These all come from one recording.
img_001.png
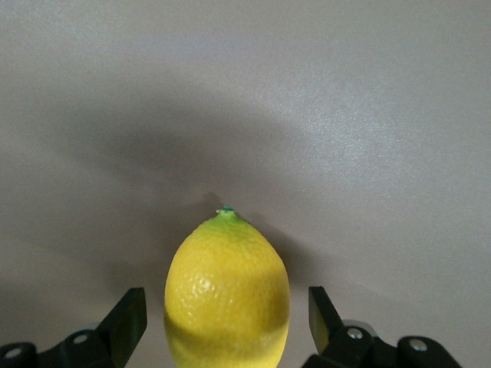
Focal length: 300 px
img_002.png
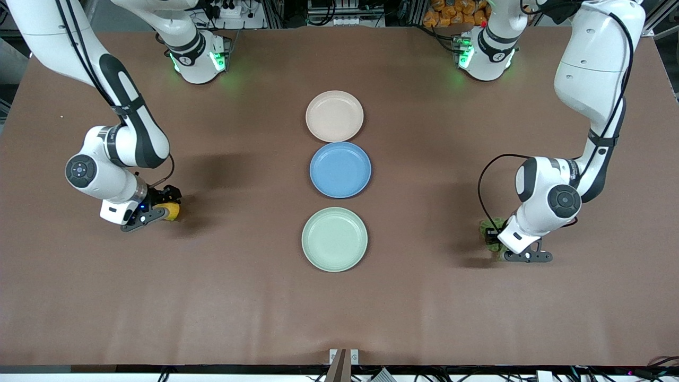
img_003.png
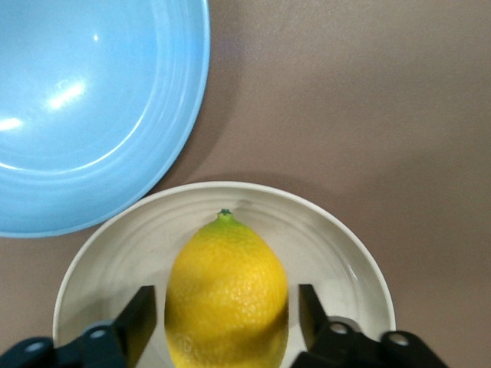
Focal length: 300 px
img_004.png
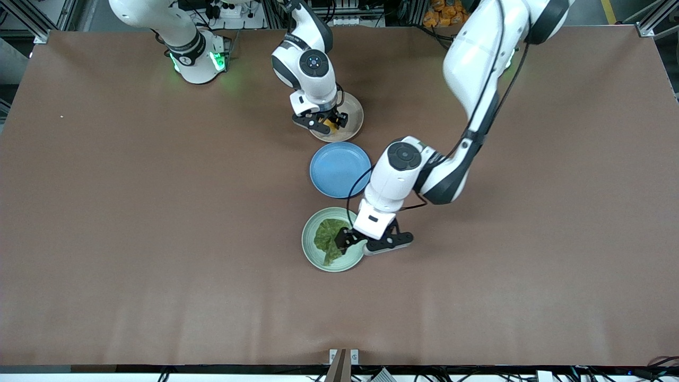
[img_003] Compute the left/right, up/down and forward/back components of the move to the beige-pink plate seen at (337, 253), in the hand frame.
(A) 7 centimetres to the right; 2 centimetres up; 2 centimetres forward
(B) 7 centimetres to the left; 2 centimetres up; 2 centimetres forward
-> A
